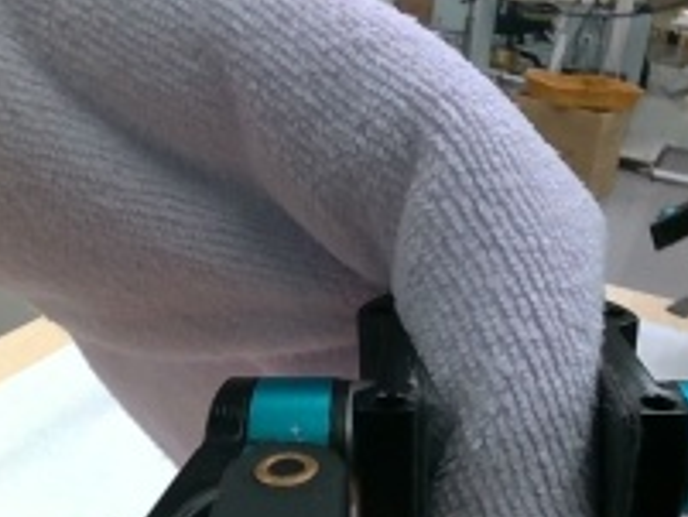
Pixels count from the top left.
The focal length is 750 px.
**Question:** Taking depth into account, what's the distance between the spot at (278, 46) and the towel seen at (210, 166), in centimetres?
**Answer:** 1.9

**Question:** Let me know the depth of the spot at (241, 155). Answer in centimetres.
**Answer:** 9.8

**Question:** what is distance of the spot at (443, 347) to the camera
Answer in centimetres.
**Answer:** 8.4

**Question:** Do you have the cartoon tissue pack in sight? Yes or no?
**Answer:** No.

